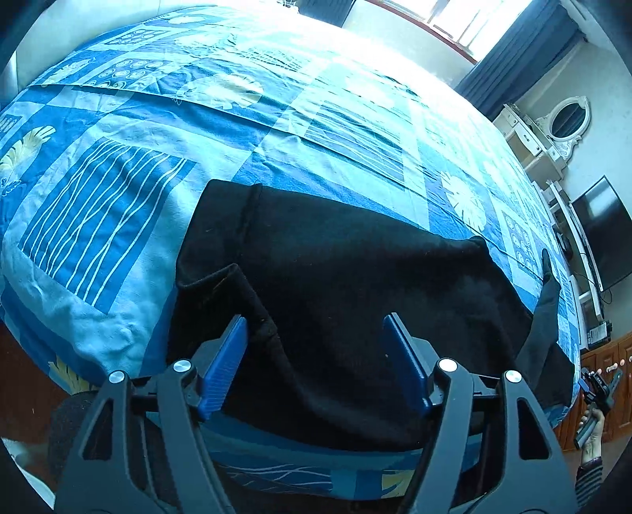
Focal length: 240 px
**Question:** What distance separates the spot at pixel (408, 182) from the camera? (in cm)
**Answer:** ~31.0 centimeters

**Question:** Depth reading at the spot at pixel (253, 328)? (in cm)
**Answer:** ~13.1 centimeters

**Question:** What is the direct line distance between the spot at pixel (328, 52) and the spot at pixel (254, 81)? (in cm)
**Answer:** ~41.8 centimeters

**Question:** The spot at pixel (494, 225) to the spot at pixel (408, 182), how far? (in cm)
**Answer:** ~23.9 centimeters

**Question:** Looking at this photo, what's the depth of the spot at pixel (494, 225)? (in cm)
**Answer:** ~38.3 centimeters

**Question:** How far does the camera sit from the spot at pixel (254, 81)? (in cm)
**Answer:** ~31.8 centimeters

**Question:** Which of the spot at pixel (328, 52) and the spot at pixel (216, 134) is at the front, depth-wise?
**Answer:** The spot at pixel (216, 134)

